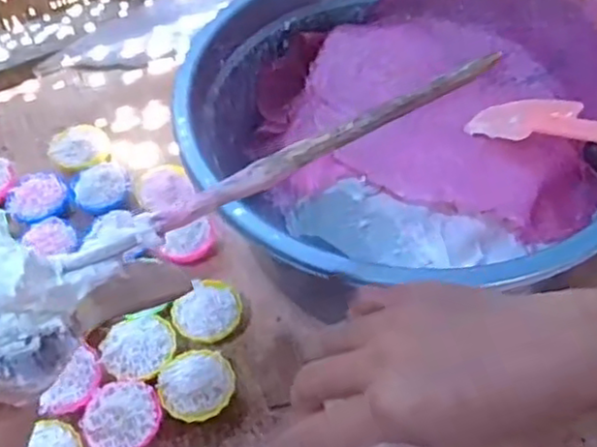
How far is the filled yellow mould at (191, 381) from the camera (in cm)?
56.6
